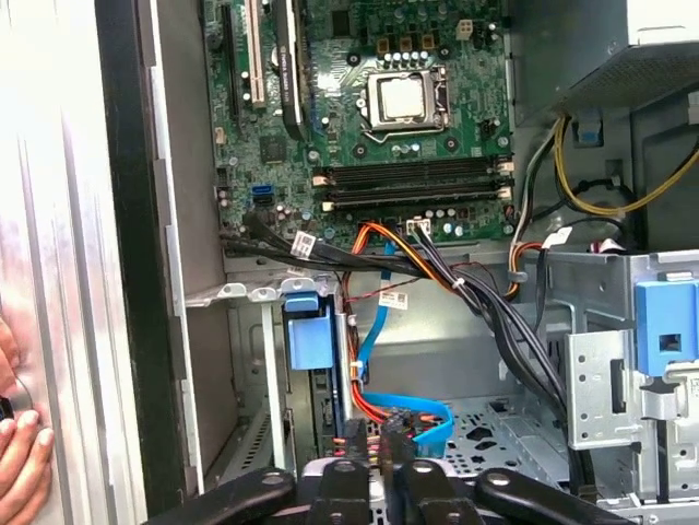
Prompt: Work out how far the surface at column 677, row 444 is from the camera's viewpoint. Use m. A rough figure will do.
Response: about 0.22 metres

Prompt: The surface at column 340, row 420 closer than the surface at column 353, row 478?
Response: no

Prompt: Range to the surface at column 376, row 59 (m)? A rough figure will do.
Response: about 0.35 metres

Prompt: What depth does the camera see the surface at column 233, row 55 at (m)? A rough figure will do.
Response: about 0.34 metres

Prompt: Could you estimate how far the surface at column 465, row 181 is from the camera (m)? A rough figure will do.
Response: about 0.35 metres

Prompt: Quick one: depth of the surface at column 564, row 408 (m)? A rough figure will do.
Response: about 0.25 metres

